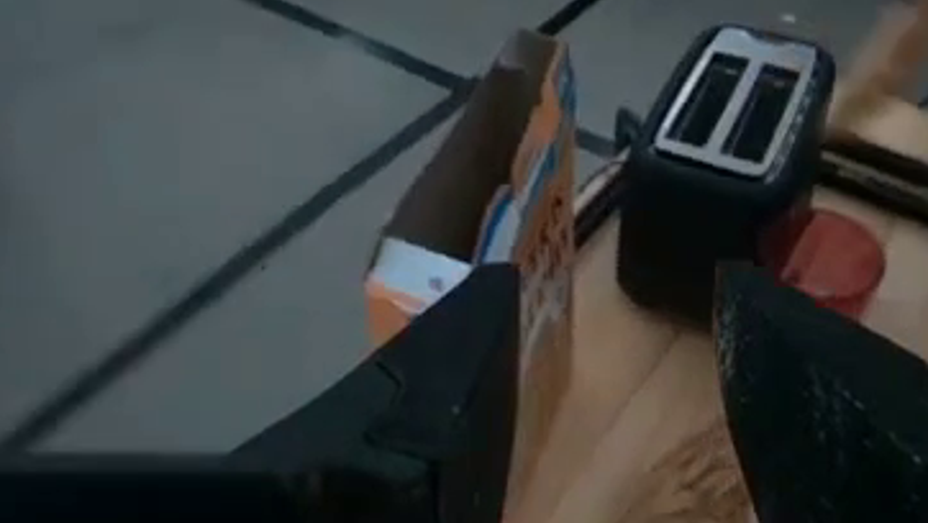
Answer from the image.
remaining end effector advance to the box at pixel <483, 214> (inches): 10.1
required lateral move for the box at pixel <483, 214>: left
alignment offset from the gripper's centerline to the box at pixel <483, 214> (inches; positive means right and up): (-1.7, -3.9)
